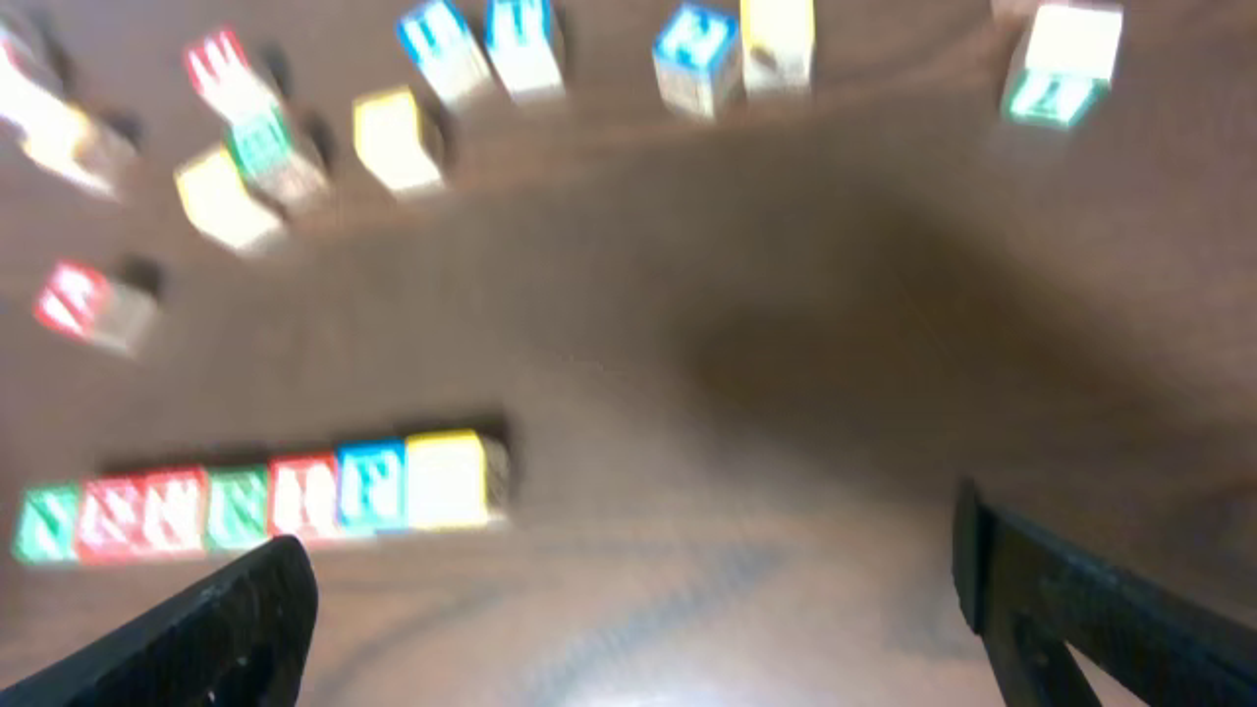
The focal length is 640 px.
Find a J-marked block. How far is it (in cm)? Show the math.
Location: (399, 146)
Edge pixels: (358, 153), (438, 133)
Size in pixels = √((438 − 358)² + (153 − 133)²) = 82 px
Real size ≈ 3.8 cm
Distance = focal length × real size ÷ size in pixels = 640 × 3.8 ÷ 82 = 29.7 cm
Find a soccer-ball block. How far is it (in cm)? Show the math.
Location: (696, 46)
Edge pixels: (655, 61), (737, 61)
Size in pixels = 737 − 655 = 82 px
Real size ≈ 3.6 cm
Distance = focal length × real size ÷ size in pixels = 640 × 3.6 ÷ 82 = 28.1 cm
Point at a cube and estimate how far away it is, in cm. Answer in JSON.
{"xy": [1057, 85], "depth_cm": 24.7}
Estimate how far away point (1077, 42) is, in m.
0.242
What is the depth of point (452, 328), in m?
0.291
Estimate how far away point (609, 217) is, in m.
0.293
